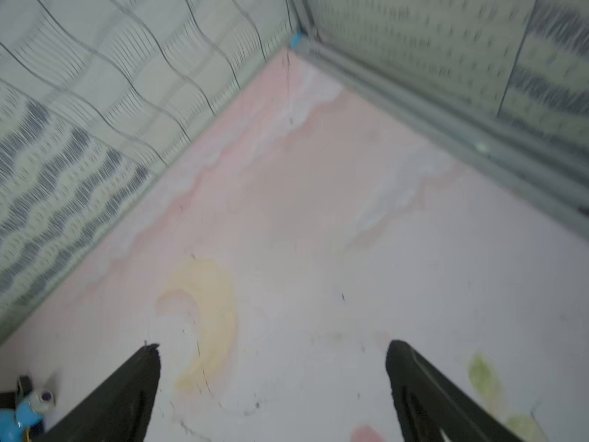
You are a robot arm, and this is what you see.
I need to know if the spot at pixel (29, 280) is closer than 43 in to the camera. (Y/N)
Y
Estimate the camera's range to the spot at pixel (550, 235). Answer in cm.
21.5 cm
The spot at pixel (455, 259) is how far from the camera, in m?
0.232 m
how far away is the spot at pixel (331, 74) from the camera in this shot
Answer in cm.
36.4 cm
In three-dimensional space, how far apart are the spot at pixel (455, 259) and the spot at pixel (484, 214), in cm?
4.5 cm
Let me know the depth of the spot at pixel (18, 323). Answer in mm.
484 mm
